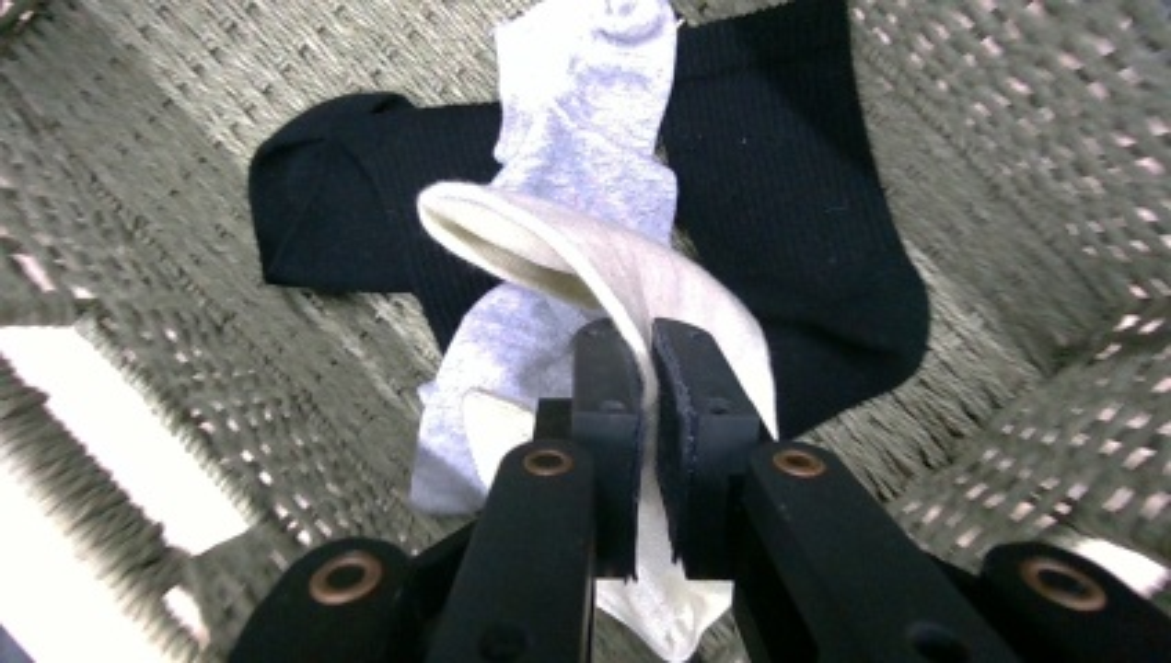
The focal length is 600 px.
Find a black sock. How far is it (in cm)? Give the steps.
Location: (782, 203)
Edges: (698, 243), (879, 193)
Span in pixels = √((879 − 698)² + (243 − 193)²) = 188 px
Physical span ≈ 6.8 cm
Distance = focal length × physical span / span in pixels = 600 × 6.8 / 188 = 21.7 cm
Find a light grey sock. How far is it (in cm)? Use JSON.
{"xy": [575, 147], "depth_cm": 20.1}
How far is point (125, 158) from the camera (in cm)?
24.5
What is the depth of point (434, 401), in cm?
20.7
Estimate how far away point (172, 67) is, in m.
0.24
